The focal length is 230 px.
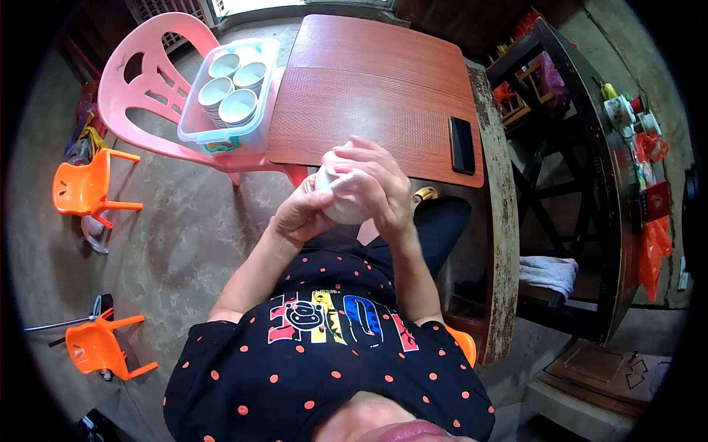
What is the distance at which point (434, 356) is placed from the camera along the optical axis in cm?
24.3

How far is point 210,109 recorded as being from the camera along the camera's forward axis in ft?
1.43

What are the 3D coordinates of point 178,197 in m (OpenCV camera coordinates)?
(-0.904, -0.113, 0.909)

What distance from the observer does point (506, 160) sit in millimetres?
631

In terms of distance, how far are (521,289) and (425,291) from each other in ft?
2.14

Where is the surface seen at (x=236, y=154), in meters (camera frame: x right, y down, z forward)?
(-0.342, -0.190, 0.573)

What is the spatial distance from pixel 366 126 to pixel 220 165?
42.9 cm

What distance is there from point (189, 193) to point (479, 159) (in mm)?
1260

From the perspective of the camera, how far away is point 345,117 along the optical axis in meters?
0.52

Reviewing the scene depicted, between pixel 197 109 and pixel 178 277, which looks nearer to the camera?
pixel 197 109

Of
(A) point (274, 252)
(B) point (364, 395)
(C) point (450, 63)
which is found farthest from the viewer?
(C) point (450, 63)

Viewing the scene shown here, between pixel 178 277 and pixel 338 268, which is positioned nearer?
pixel 338 268

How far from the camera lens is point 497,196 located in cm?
60.8

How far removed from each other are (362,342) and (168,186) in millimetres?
1256

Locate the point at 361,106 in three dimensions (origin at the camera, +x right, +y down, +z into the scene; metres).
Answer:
(0.017, -0.287, 0.526)

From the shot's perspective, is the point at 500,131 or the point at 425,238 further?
the point at 500,131

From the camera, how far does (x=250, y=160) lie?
0.59 metres

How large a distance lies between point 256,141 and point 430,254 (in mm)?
534

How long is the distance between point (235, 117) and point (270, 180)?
0.60 meters

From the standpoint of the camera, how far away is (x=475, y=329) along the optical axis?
24.80 inches

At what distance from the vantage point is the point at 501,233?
0.60 meters

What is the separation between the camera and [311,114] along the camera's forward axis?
50.5 cm

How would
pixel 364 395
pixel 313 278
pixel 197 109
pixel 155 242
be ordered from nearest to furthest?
pixel 364 395
pixel 313 278
pixel 197 109
pixel 155 242
